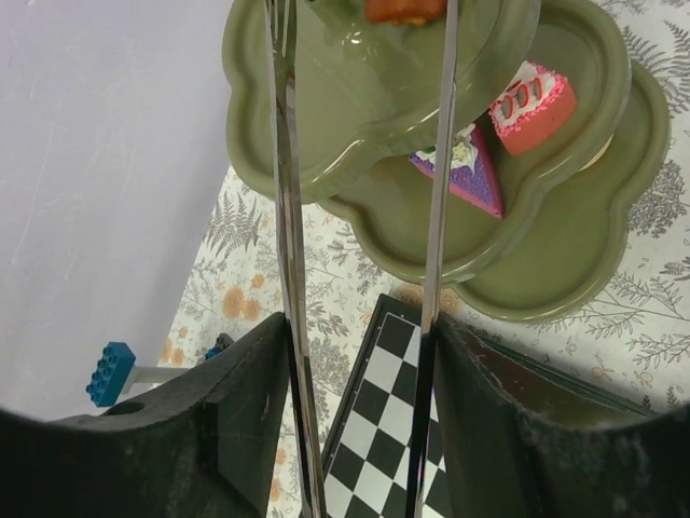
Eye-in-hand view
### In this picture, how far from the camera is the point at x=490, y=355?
~10.2 centimeters

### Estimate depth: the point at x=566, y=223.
~38.9 centimeters

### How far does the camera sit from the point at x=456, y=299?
~44.7 centimeters

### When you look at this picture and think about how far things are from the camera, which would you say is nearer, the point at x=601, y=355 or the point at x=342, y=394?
the point at x=601, y=355

